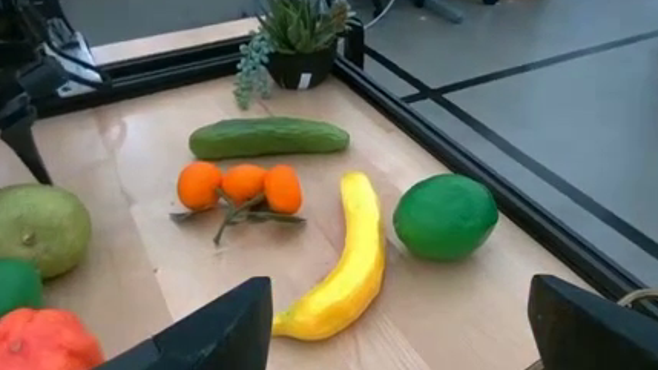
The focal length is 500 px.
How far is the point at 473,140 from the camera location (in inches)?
81.73

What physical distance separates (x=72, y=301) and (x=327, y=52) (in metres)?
0.40

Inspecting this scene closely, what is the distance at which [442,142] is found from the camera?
0.52m

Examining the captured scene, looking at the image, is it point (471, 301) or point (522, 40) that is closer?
point (471, 301)

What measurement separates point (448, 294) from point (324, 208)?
142 mm

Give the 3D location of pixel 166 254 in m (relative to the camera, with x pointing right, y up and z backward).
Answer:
(-0.136, -0.058, -0.418)

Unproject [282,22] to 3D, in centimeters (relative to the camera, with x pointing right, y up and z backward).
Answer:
(-5.2, 18.5, -57.9)

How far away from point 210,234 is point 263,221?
0.05 meters

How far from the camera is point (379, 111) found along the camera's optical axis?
600 millimetres

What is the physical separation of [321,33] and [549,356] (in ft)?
1.79

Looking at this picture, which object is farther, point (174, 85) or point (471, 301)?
point (174, 85)

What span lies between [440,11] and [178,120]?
9.642 feet

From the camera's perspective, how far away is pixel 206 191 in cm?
44.1

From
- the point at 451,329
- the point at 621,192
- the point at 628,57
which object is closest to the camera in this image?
the point at 451,329

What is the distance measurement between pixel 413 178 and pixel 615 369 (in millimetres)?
427

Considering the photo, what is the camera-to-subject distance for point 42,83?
1.325 ft

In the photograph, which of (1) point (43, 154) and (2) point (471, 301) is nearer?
(2) point (471, 301)

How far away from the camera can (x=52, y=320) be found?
0.30 meters

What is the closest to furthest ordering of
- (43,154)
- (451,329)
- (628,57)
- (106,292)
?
(451,329), (106,292), (43,154), (628,57)

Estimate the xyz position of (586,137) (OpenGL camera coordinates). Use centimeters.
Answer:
(111.9, 20.6, -210.0)

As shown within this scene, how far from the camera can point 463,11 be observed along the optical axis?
3256mm

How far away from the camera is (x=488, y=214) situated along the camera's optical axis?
14.94 inches

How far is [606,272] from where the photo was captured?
0.37m
